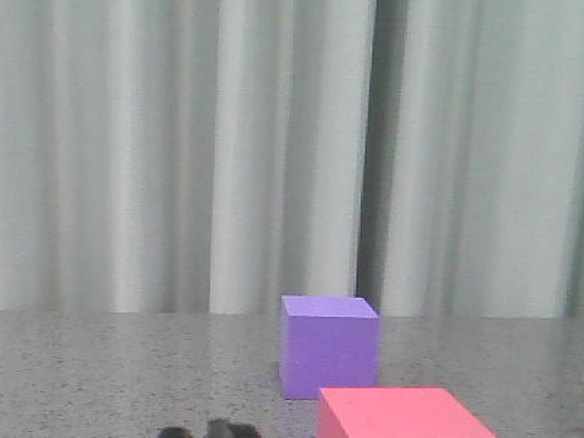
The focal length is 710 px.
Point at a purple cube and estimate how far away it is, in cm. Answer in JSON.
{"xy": [327, 332], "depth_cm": 48.2}
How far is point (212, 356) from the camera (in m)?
0.584
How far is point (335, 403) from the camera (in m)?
0.322
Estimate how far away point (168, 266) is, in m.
0.739
